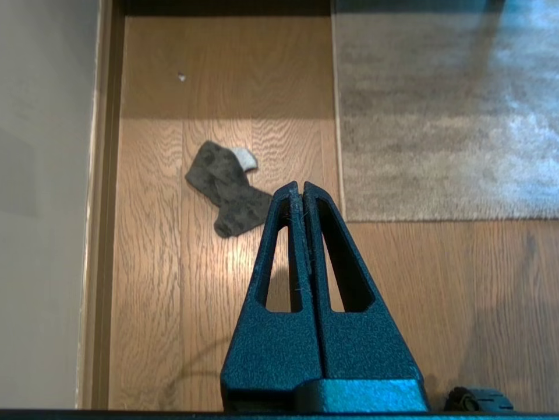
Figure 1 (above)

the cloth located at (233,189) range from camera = 62.6 cm
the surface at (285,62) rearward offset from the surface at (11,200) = 32.2 cm
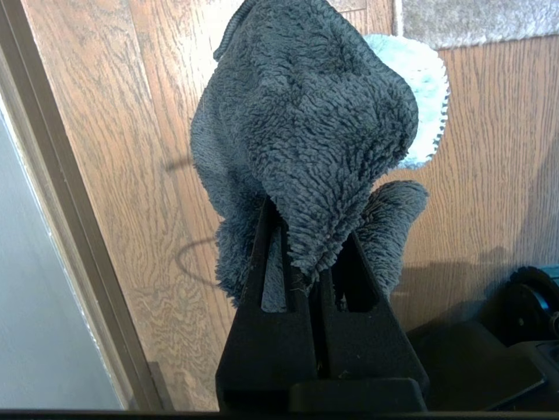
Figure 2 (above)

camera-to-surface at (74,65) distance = 43.3 cm
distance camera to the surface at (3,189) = 37.2 cm
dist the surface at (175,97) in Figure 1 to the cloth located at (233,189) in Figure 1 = 22.8 cm
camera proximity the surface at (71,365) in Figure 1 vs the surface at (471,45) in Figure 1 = the surface at (71,365) in Figure 1
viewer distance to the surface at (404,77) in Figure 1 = 72.7 cm
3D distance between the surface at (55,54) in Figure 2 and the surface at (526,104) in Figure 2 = 55.1 cm
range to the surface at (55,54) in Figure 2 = 42.8 cm
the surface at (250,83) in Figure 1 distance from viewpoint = 71.9 cm
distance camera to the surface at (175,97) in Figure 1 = 70.7 cm
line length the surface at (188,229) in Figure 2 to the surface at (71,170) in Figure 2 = 16.4 cm
